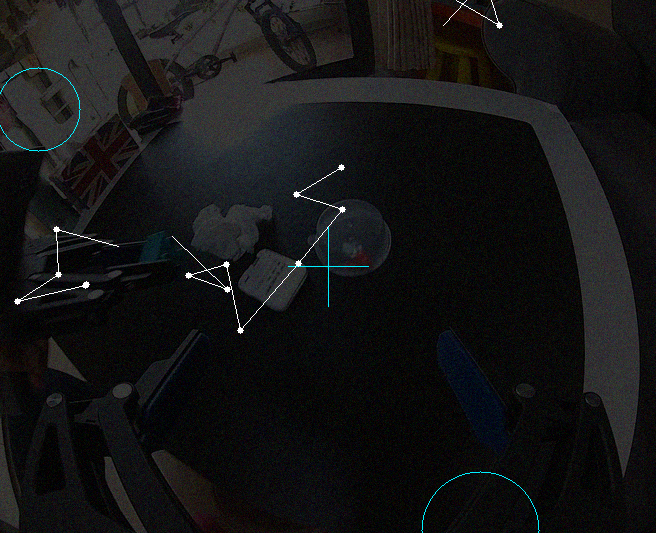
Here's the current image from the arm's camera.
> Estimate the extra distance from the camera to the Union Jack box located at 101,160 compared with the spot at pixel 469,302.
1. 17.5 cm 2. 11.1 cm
1
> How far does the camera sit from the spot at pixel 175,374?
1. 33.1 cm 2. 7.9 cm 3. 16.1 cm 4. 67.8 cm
2
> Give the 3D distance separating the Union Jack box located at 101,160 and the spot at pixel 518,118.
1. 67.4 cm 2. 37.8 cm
1
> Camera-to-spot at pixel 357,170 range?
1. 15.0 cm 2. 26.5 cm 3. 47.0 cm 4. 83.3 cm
2
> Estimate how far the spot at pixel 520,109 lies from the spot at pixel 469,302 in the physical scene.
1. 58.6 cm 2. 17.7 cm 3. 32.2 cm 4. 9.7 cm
3
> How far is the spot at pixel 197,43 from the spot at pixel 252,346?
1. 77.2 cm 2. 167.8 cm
2
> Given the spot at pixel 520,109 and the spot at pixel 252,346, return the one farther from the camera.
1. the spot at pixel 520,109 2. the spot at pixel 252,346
1
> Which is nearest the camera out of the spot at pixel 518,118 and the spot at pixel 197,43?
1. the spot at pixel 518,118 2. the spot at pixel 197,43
1
